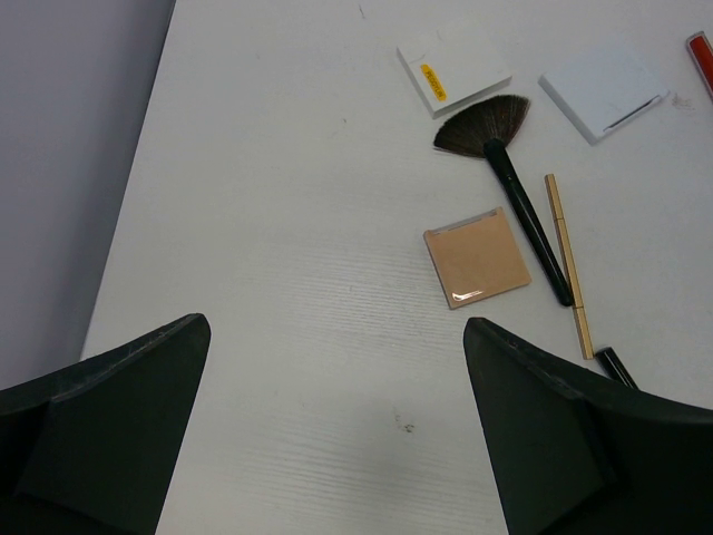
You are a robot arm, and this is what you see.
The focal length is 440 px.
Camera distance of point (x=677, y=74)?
about 14.5 in
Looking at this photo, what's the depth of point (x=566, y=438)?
about 3.1 in
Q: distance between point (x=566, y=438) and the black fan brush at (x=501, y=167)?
about 12.3 in
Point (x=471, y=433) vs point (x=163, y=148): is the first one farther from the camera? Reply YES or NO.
NO
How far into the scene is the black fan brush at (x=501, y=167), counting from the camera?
about 14.1 in
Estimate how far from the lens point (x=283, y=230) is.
about 14.8 in
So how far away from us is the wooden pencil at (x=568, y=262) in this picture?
about 13.5 in
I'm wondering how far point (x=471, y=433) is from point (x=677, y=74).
about 13.8 in
